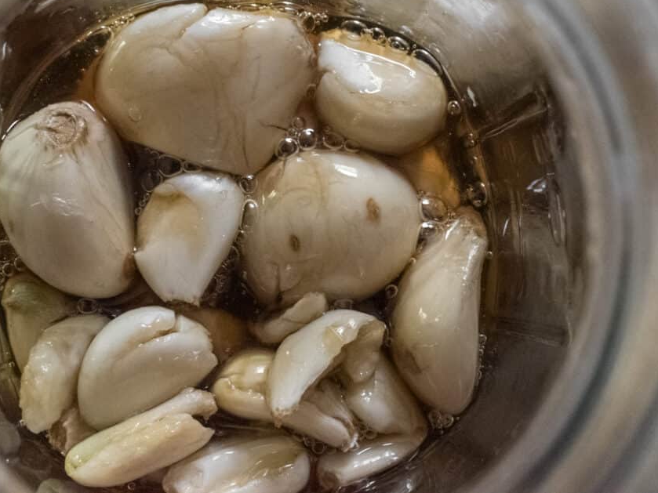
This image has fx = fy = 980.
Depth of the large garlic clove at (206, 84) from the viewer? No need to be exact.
5 in.

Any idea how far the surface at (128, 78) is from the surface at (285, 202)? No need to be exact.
1 in.

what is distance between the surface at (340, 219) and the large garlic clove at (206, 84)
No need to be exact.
1 in.

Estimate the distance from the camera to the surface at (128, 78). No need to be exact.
5 in.

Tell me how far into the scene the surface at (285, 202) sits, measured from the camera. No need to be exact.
5 in.

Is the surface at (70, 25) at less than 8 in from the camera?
Yes.

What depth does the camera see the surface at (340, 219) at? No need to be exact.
5 in.

